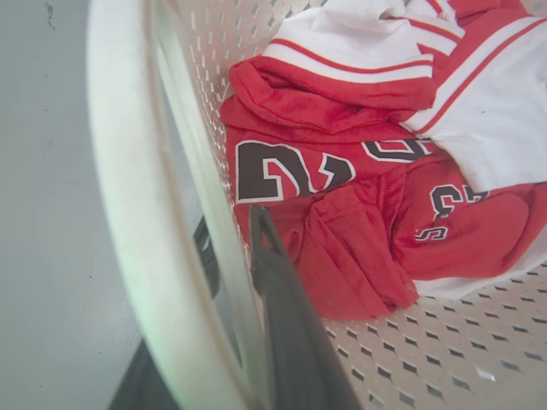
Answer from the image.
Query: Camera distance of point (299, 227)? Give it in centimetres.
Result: 21.5
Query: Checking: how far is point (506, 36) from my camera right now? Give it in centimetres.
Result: 20.0
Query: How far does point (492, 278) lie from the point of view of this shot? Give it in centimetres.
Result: 21.6
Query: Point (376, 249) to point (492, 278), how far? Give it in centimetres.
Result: 8.9
